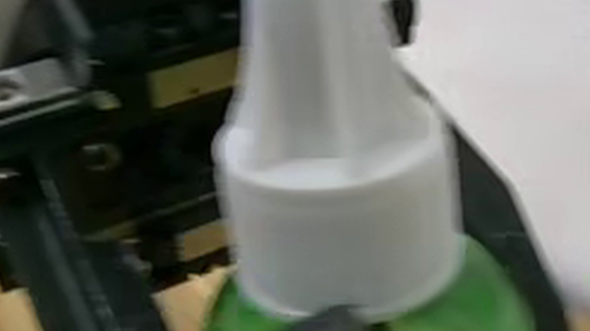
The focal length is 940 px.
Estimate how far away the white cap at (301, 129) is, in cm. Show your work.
Actual span ≈ 2.5 cm
Edges: (217, 141), (436, 110)
Span in the image = sqrt((436 - 217)^2 + (141 - 110)^2) = 221 px
Depth = focal length * actual span / span in the image = 940 * 2.5 / 221 = 10.6 cm
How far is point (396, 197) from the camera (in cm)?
10.3
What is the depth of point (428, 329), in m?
0.113
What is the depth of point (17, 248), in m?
0.148
